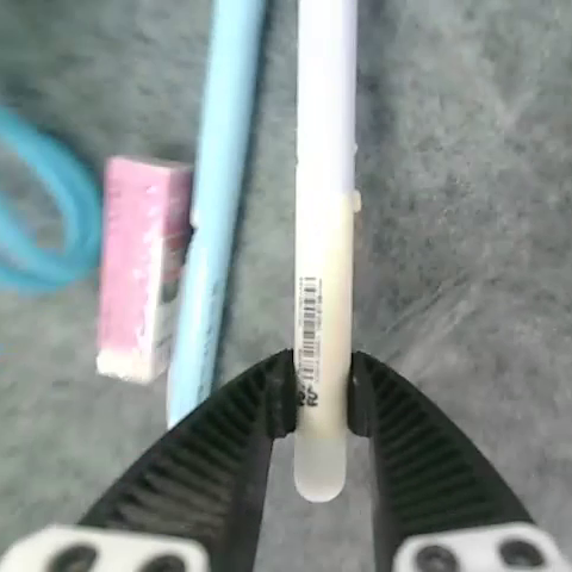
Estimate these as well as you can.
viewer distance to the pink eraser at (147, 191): 14.0 cm
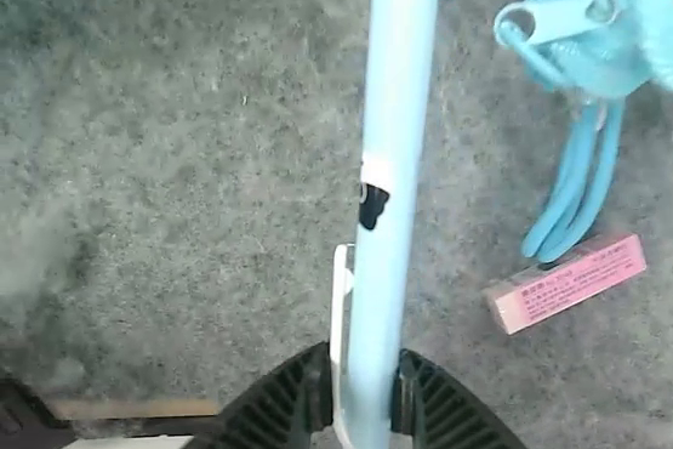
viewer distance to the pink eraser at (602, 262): 20.5 cm
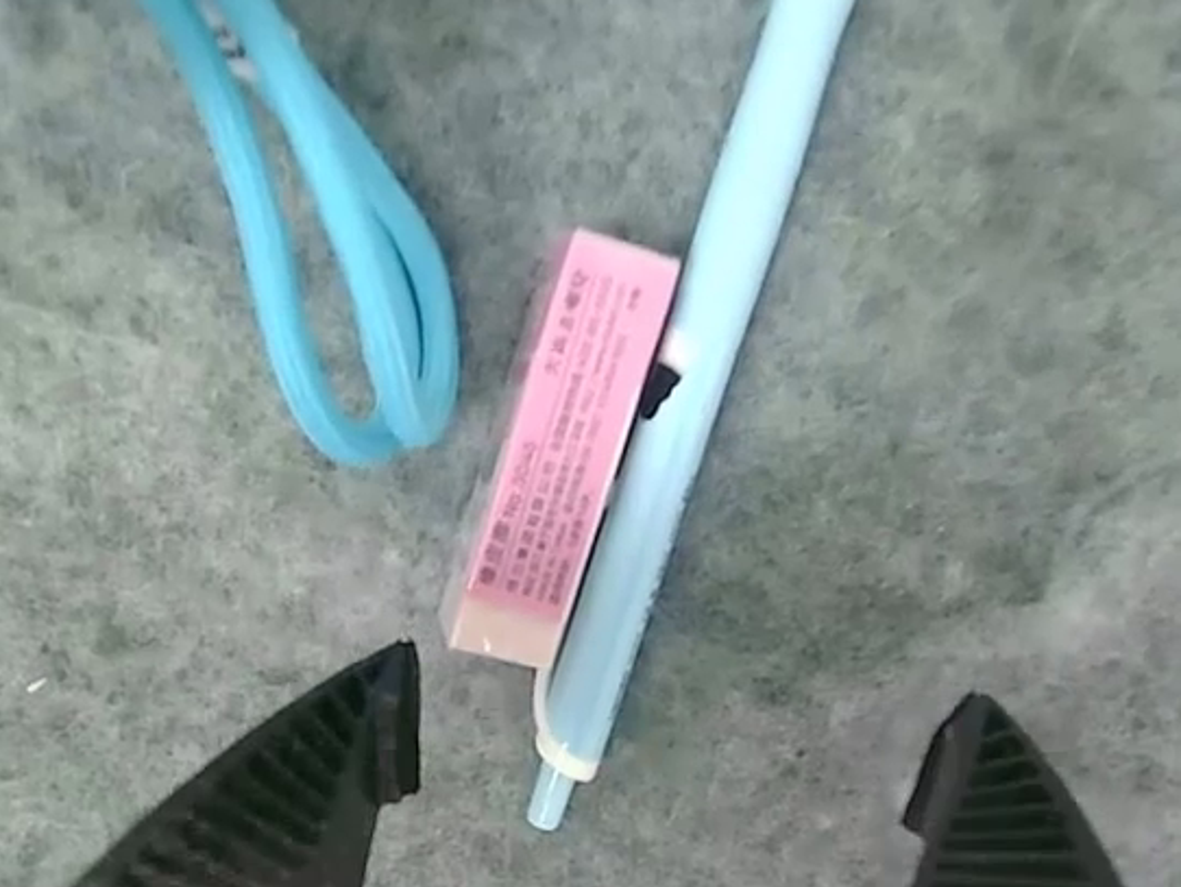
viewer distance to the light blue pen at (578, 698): 14.6 cm
